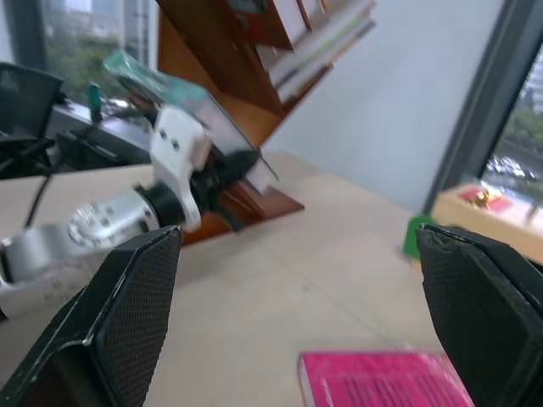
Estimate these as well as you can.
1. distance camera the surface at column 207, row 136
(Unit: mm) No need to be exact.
around 268 millimeters
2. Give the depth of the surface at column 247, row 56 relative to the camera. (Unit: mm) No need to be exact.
around 423 millimeters
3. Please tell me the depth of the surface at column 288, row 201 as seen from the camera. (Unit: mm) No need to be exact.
around 626 millimeters
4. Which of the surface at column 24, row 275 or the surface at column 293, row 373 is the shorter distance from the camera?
the surface at column 24, row 275
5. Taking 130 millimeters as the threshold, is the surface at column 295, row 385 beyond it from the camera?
yes
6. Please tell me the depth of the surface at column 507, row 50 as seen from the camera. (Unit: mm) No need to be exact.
around 707 millimeters
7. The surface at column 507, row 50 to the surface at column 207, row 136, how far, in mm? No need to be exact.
around 764 millimeters
